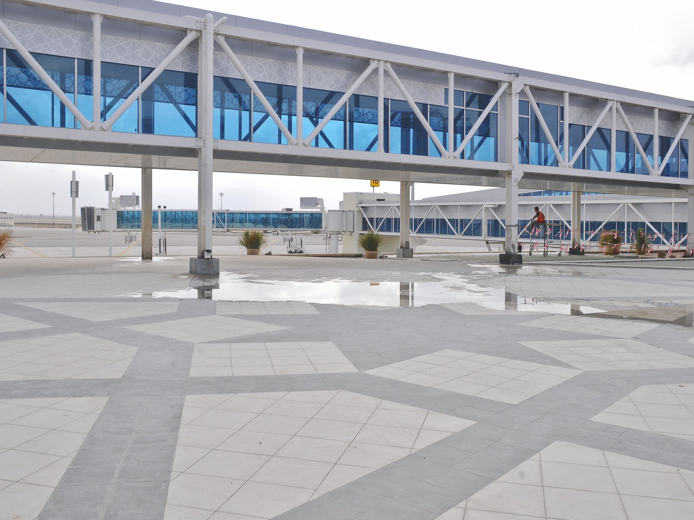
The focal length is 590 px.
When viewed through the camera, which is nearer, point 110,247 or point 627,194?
point 110,247

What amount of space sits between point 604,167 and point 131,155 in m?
22.3

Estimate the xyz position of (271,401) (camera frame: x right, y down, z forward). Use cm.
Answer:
(-73, 136, 571)

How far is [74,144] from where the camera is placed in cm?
1905

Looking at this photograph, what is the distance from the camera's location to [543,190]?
40.6 meters

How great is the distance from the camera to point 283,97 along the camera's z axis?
845 inches

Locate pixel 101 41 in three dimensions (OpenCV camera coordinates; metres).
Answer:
(-7.62, -6.77, 18.39)

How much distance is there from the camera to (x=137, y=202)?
35.5m

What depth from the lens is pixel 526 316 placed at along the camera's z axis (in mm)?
11091

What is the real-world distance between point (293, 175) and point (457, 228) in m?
28.5

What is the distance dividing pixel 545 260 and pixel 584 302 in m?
16.6

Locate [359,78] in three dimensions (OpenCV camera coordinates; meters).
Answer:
(0.48, -6.72, 21.90)

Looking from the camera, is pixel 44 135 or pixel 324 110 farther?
pixel 324 110

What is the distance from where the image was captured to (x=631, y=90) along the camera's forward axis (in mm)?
29357

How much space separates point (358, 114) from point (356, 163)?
76.9 inches

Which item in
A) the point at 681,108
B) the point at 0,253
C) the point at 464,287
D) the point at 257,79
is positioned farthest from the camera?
the point at 681,108

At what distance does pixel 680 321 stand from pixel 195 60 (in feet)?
53.8

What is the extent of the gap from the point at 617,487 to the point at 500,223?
1821 inches

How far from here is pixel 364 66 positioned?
22.6m

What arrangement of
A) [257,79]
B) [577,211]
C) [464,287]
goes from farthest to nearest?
1. [577,211]
2. [257,79]
3. [464,287]

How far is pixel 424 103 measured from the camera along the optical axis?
24475mm

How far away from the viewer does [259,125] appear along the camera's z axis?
69.5ft

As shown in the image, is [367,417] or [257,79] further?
[257,79]
